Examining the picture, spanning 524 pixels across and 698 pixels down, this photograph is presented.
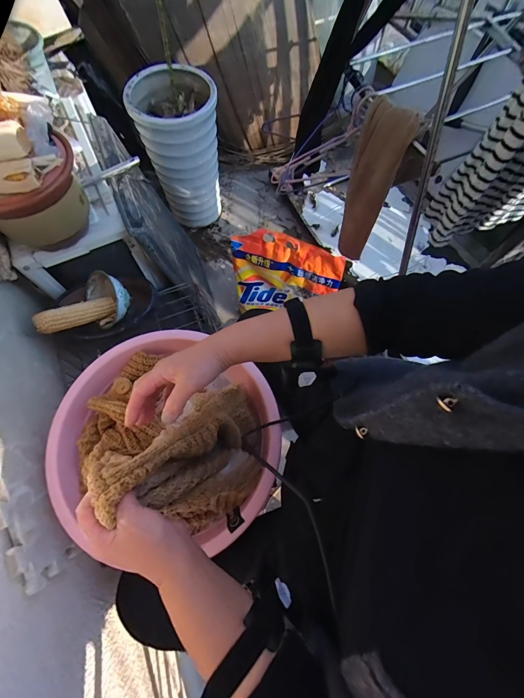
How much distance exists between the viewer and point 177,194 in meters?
1.173

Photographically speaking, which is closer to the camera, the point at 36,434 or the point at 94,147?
the point at 36,434

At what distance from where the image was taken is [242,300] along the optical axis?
1.063 meters

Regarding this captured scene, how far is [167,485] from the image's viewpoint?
35.7cm

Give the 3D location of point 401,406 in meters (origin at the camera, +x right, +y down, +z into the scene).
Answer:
(0.105, 0.044, 0.235)

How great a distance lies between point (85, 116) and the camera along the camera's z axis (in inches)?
29.30

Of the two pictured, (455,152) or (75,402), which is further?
(455,152)

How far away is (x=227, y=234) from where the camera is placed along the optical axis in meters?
1.318

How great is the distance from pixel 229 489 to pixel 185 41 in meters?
1.385

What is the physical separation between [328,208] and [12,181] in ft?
3.725

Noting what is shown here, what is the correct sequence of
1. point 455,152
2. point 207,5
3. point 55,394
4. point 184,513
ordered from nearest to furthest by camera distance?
point 184,513 < point 55,394 < point 207,5 < point 455,152

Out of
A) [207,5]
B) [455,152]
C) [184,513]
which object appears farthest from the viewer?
[455,152]

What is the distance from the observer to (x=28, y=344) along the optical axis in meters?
0.629

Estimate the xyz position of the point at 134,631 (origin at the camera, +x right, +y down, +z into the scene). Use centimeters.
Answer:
(-19.6, 43.2, 47.5)

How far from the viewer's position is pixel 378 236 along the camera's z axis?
1250 millimetres

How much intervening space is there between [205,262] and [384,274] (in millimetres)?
708

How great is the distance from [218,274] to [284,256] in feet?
1.512

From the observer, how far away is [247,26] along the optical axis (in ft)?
3.425

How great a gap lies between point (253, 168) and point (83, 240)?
3.586 feet

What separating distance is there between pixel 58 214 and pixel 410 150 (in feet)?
2.283

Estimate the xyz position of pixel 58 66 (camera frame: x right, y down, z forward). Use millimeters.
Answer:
(-535, -743, 808)

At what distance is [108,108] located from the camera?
4.007 feet
